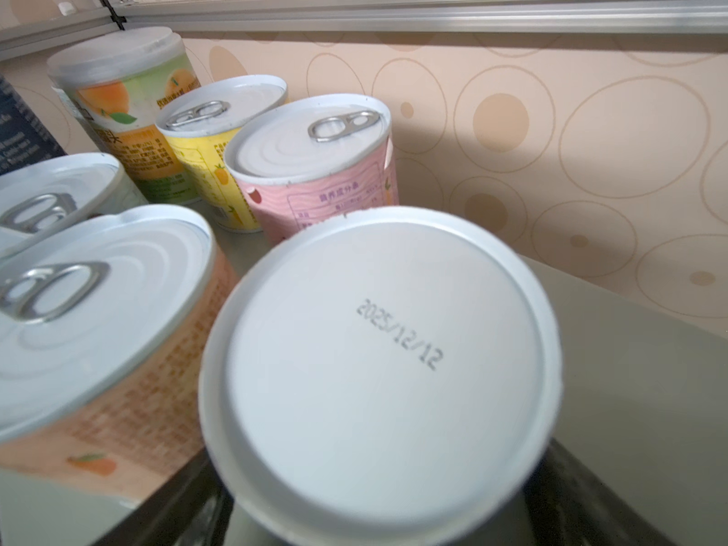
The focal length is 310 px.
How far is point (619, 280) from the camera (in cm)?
35.6
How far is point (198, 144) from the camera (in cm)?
15.6
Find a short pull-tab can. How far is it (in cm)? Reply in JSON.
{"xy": [55, 271], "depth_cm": 9.2}
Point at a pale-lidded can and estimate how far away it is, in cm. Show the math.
Pixel: (306, 158)
Endpoints: (239, 187), (390, 138)
Apparent size = √((390 - 239)² + (187 - 138)²) = 159 px
True size ≈ 6.3 cm
Depth = focal length × true size / apparent size = 310 × 6.3 / 159 = 12.3 cm
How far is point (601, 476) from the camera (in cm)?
9.5
